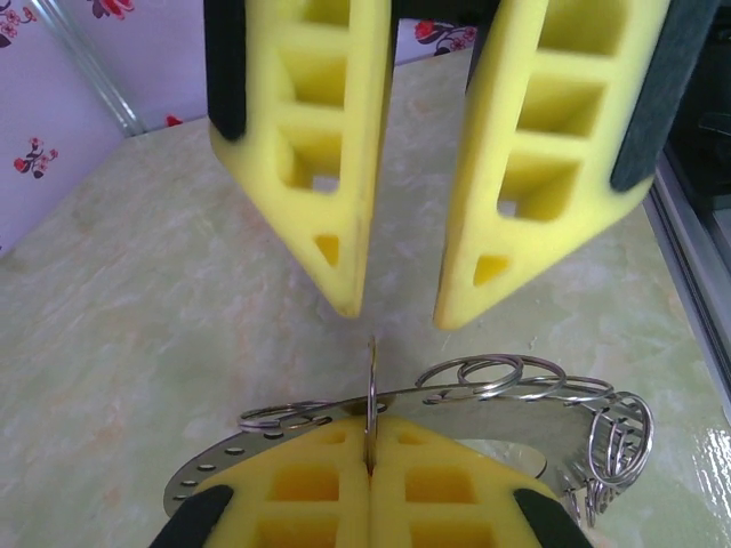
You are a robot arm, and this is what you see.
Q: is the spot at pixel (470, 344) behind the spot at pixel (569, 239) depth-wise
Format: JSON
A: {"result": true}
Q: is the spot at pixel (350, 255) behind the spot at pixel (393, 299) depth-wise
Format: JSON
A: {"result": false}
Q: is the spot at pixel (85, 110) behind the spot at pixel (427, 239) depth-wise
Format: JSON
A: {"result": true}
Q: What's the length of the vector from the spot at pixel (427, 239) to the spot at pixel (350, 255)? I need it in mm. Format: JSON
A: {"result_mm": 261}
Q: what is distance of the spot at pixel (383, 355) to the camera
I need it in mm. Format: JSON
A: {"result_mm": 269}
Q: What is the direct line distance between the spot at pixel (470, 344) and the spot at pixel (569, 239)? I need it in mm. Format: JSON
A: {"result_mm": 191}
